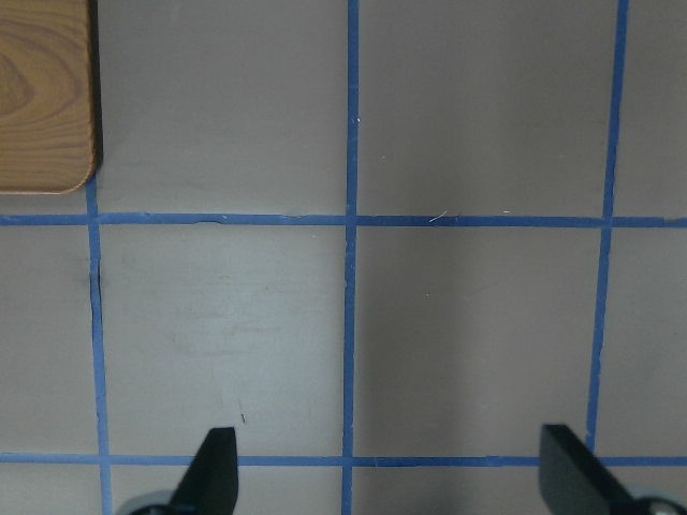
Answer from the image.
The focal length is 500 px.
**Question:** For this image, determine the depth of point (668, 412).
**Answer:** About 48.9 centimetres

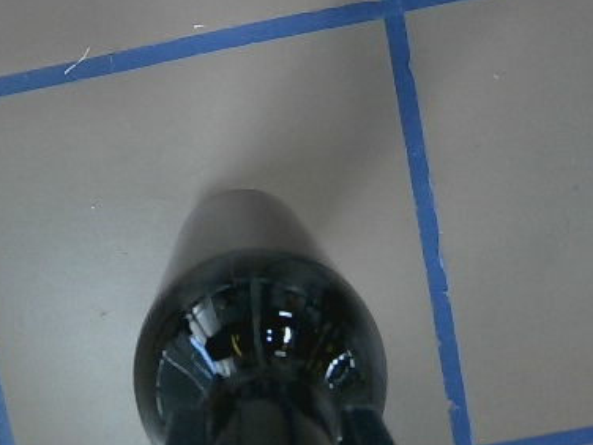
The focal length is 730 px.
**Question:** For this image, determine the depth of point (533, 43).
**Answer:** About 36.9 centimetres

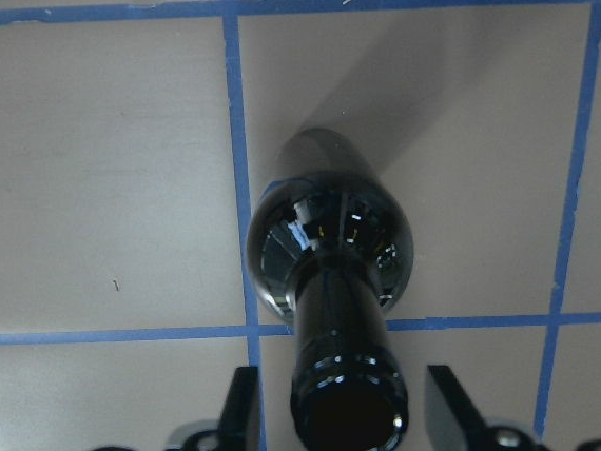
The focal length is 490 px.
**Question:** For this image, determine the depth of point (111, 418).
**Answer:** About 42.0 centimetres

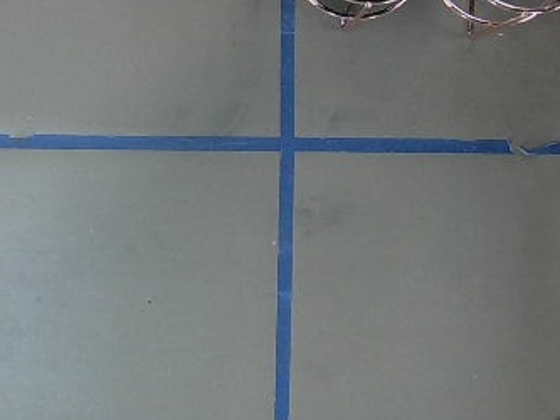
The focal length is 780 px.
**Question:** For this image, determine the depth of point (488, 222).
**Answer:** About 54.3 centimetres

